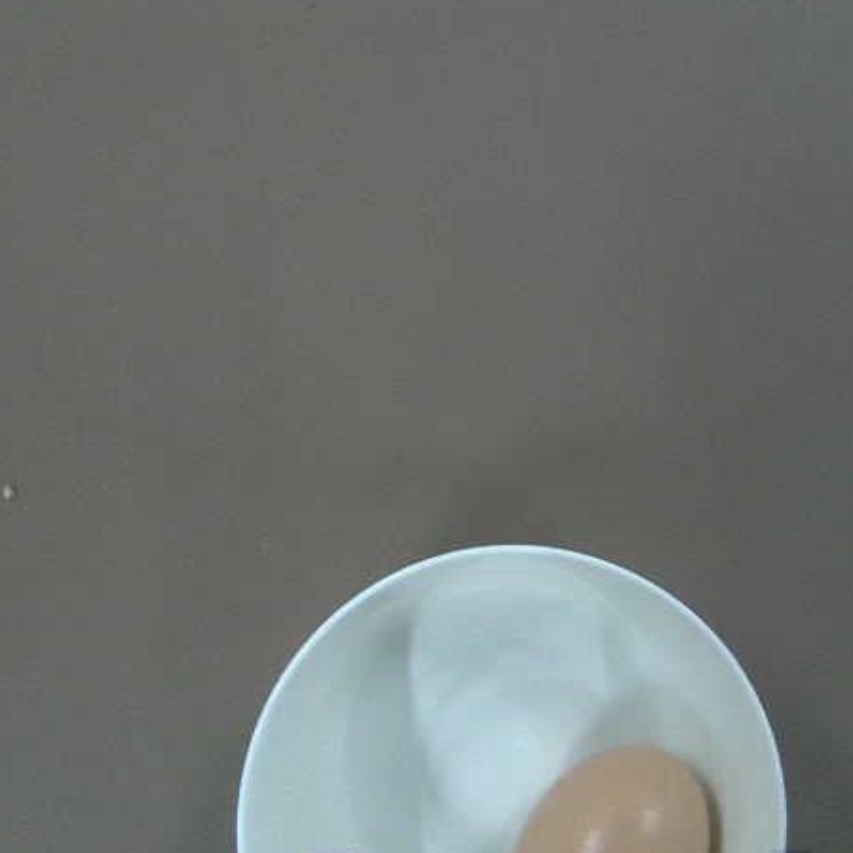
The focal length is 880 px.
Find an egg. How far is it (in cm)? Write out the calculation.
Location: (618, 810)
Edges: (540, 801), (711, 801)
Size in the image = 711 - 540 = 171 px
Actual size ≈ 4.2 cm
Distance from the camera = focal length × actual size / size in the image = 880 × 4.2 / 171 = 21.6 cm
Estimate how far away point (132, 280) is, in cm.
23.9
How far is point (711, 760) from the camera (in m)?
0.219
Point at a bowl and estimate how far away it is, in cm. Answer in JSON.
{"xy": [460, 707], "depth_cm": 23.5}
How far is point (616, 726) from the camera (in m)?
0.236
